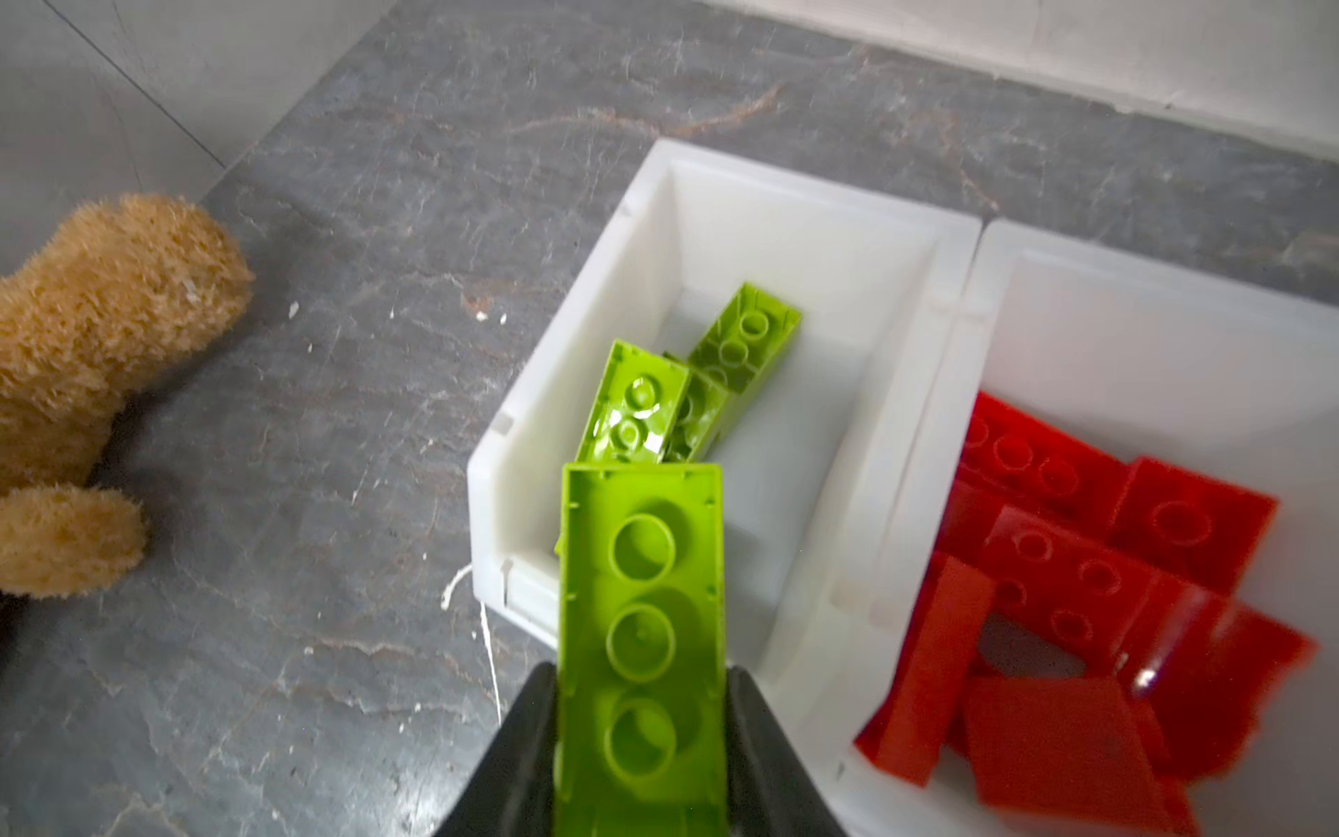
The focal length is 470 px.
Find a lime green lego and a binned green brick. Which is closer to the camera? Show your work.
Lime green lego: at (639, 765), depth ≈ 8.2 cm
Binned green brick: at (708, 396), depth ≈ 18.3 cm
Comparison: 8.2 < 18.3
Answer: lime green lego
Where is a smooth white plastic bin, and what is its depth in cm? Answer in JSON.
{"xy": [1183, 367], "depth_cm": 14.9}
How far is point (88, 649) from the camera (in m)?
0.24
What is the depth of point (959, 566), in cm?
14.6
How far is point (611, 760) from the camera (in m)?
0.08
